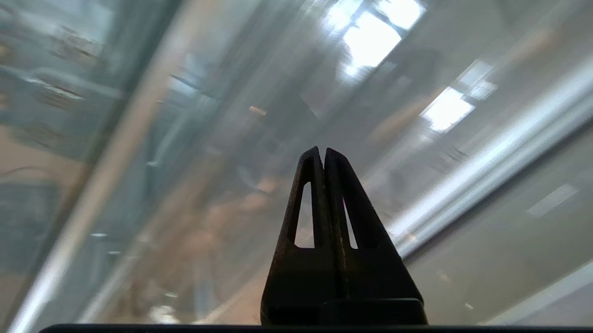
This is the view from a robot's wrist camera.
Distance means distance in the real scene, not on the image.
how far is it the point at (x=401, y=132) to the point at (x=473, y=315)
Roughly 13.2 cm.
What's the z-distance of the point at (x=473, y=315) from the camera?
19.9 cm or so.
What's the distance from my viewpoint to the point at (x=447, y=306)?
Its depth is about 21.1 cm.
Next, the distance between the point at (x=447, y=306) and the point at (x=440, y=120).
About 13.1 cm apart.
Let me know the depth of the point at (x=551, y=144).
The camera is 18.5 cm from the point at (x=551, y=144).
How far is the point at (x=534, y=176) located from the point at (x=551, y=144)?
Best guess: 2.3 cm.
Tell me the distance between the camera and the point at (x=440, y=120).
Somewhere near 19.5 cm.
